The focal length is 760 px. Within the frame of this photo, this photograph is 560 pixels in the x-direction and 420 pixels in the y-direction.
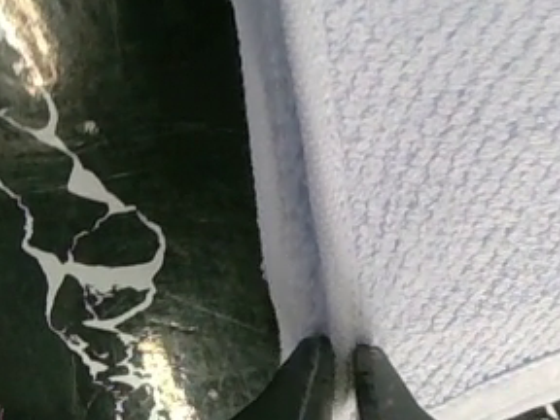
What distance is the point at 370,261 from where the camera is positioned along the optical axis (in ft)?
0.51

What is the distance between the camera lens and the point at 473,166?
0.15 m

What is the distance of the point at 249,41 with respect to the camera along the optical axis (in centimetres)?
13.1

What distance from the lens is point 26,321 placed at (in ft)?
0.52

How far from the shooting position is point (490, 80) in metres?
0.14

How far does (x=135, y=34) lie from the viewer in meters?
0.13

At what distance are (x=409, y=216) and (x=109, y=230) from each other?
0.06 m

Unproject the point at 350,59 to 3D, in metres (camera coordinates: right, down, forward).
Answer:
(0.013, -0.026, 0.135)

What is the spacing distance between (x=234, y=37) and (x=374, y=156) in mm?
34

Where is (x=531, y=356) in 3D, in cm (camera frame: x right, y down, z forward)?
(6.0, 3.5, 17.6)

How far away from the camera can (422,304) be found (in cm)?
16.3

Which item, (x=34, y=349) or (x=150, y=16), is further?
(x=34, y=349)

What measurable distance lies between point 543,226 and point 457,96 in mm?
37

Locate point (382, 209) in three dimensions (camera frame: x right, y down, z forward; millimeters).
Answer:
(20, 0, 151)

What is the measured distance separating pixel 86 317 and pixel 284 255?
4.4 centimetres

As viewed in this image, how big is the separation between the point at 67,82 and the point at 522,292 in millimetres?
103

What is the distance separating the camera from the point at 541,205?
6.08 inches

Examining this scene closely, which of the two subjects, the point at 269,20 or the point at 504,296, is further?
the point at 504,296

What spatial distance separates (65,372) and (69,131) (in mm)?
59

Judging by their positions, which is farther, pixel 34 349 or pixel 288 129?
pixel 34 349

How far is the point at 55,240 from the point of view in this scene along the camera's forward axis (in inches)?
5.88
